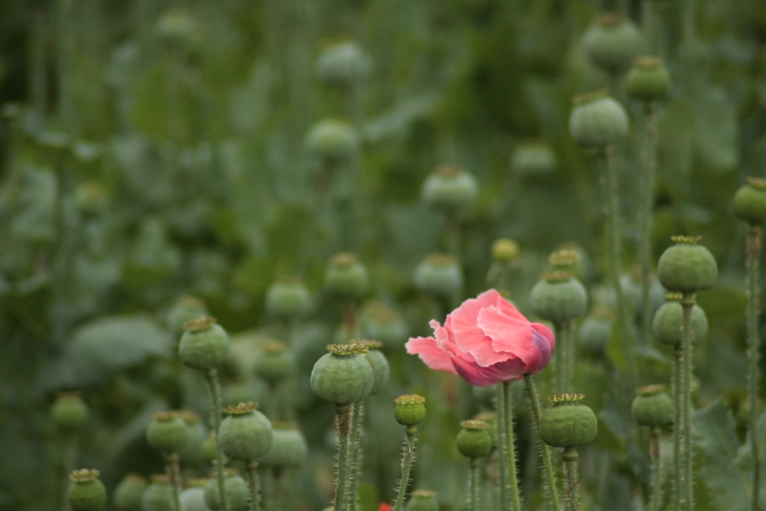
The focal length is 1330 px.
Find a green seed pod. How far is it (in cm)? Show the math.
Position in the image: (342, 375)
Edge pixels: (319, 397), (367, 350)
Size in the image = √((367 - 319)² + (397 - 350)²) = 67 px
Actual size ≈ 4.1 cm
Depth = focal length × actual size / size in the image = 1330 × 4.1 / 67 = 81.4 cm
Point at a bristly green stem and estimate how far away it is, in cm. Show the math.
Position in the image: (616, 262)
Edge pixels: (604, 150), (632, 386)
Size in the image = √((632 - 604)² + (386 - 150)²) = 238 px
Actual size ≈ 18.8 cm
Depth = focal length × actual size / size in the image = 1330 × 18.8 / 238 = 105.1 cm
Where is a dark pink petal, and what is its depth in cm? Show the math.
Position in the image: (431, 354)
Edge pixels: (408, 340), (456, 372)
Size in the image = √((456 - 408)² + (372 - 340)²) = 58 px
Actual size ≈ 3.8 cm
Depth = focal length × actual size / size in the image = 1330 × 3.8 / 58 = 87.1 cm
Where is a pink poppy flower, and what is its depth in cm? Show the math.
Position in the image: (485, 342)
Edge pixels: (405, 345), (553, 342)
Size in the image = √((553 - 405)² + (345 - 342)²) = 148 px
Actual size ≈ 9.3 cm
Depth = focal length × actual size / size in the image = 1330 × 9.3 / 148 = 83.6 cm
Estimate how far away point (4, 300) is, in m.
1.300
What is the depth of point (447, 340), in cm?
83.2
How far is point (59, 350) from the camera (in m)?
1.362
